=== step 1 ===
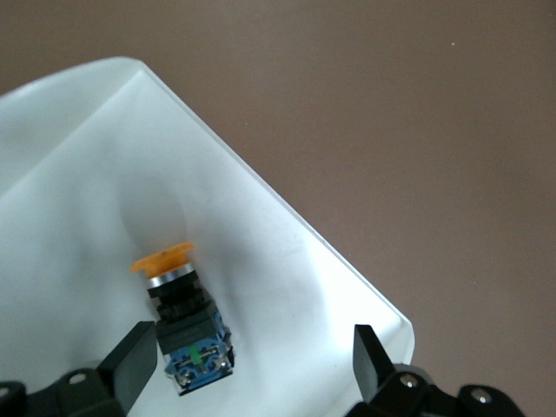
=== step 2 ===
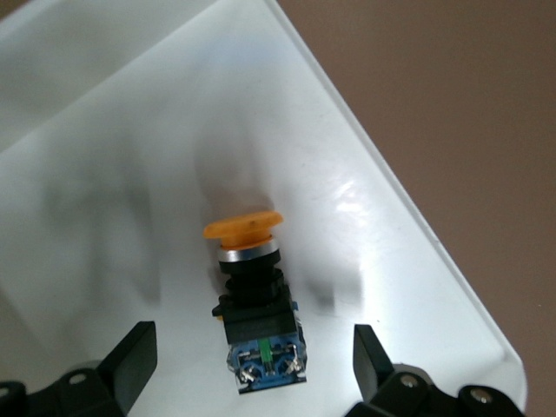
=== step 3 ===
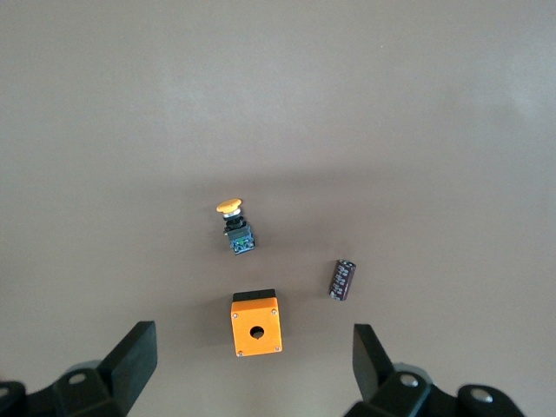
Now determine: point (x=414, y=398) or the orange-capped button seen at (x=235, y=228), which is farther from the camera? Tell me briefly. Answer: The farther one is the orange-capped button seen at (x=235, y=228).
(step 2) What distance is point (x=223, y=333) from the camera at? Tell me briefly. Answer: 18.3 cm or so.
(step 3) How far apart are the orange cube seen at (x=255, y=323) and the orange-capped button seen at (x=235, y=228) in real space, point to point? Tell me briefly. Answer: I'd say 14.8 cm.
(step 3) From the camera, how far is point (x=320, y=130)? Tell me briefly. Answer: Close to 51.3 cm.
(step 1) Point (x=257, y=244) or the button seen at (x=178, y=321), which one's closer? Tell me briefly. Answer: The nearer one is the button seen at (x=178, y=321).
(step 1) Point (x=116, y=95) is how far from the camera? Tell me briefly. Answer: That's 22.5 cm.
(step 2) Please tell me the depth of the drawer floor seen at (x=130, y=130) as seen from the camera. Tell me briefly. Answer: The depth is 17.9 cm.
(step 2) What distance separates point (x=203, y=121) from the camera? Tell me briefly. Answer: 17.9 cm from the camera.
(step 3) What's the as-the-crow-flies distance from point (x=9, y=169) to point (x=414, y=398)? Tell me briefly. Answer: It comes to 59.6 cm.
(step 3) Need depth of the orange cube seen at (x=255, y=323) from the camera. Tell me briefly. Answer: Close to 51.0 cm.
